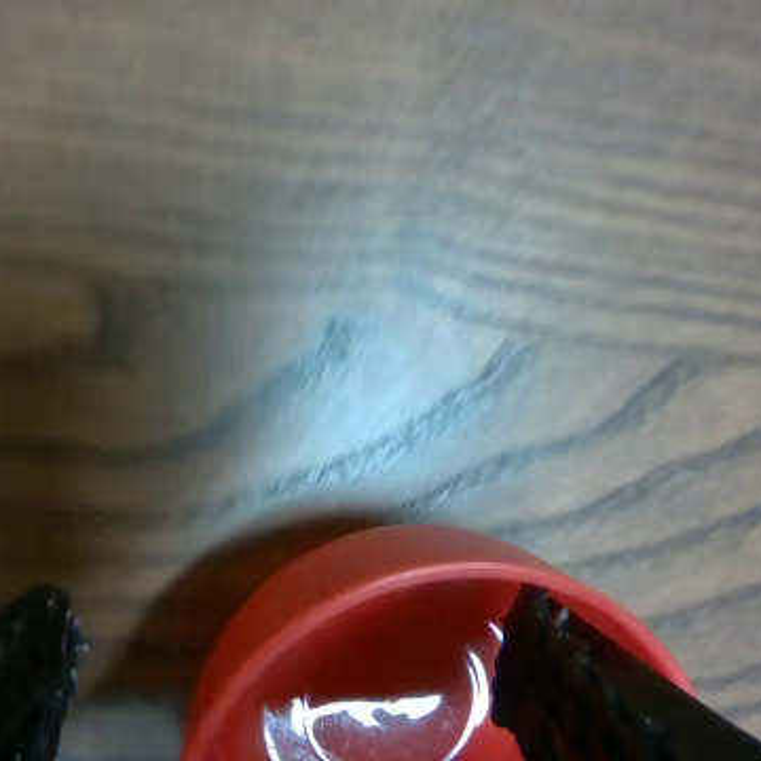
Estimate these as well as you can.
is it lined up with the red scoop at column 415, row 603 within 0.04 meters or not yes
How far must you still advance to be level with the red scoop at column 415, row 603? 8 millimeters
